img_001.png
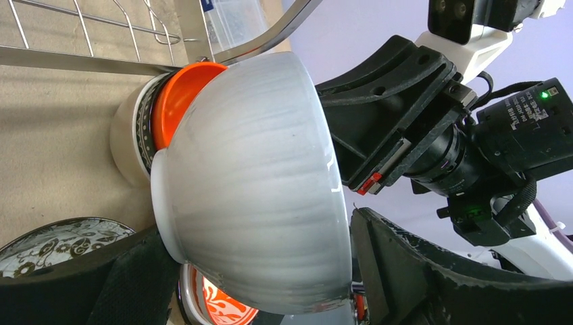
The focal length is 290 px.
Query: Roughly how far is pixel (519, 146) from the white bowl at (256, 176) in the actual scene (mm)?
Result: 213 mm
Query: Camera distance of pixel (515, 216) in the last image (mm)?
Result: 250 mm
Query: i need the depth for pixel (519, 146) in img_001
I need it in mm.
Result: 209 mm
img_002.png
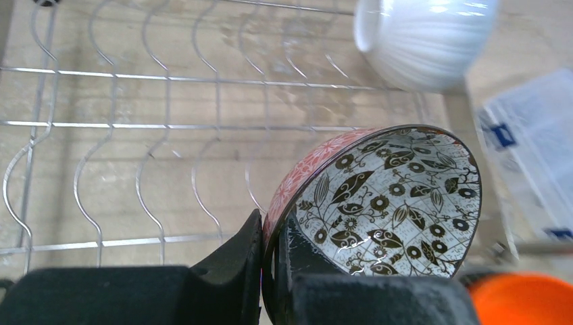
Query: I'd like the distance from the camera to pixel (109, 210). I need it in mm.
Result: 233 mm
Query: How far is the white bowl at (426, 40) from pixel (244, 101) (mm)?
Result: 166 mm
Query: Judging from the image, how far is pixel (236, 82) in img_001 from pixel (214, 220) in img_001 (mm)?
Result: 50 mm
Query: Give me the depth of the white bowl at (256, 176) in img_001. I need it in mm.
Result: 92 mm
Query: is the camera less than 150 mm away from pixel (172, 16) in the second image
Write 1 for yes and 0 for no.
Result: 0
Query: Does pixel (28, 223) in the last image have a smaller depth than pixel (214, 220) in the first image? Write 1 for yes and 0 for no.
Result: 0
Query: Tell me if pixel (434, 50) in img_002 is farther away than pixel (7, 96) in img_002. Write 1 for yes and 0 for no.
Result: 0
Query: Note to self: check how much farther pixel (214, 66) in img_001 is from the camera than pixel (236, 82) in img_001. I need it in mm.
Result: 132 mm
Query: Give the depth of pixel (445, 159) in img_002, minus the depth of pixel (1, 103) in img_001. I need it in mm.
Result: -41 mm
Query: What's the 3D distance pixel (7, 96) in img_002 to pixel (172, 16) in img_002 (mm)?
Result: 160 mm
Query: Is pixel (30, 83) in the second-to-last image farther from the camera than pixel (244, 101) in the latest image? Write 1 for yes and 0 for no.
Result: 0
